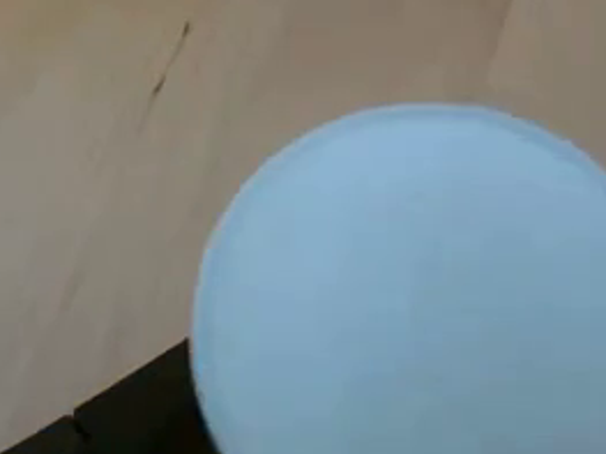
### Need the farther of the spot at pixel 604,14 and the spot at pixel 508,162 from the camera. Reply in plain English.
The more distant is the spot at pixel 604,14.

### What distance is there between the spot at pixel 556,238 and the spot at pixel 88,266? Reply in plain English.
101 mm

### Can you tell how far the spot at pixel 91,28 is from the camera? Reply in plain English.
173 mm or so.

### From the camera's viewpoint, is the spot at pixel 88,266 closer in than the spot at pixel 556,238?
no

### Depth comparison between the spot at pixel 286,10 and the spot at pixel 109,427: which is farther? Reply in plain English.
The spot at pixel 286,10 is further.

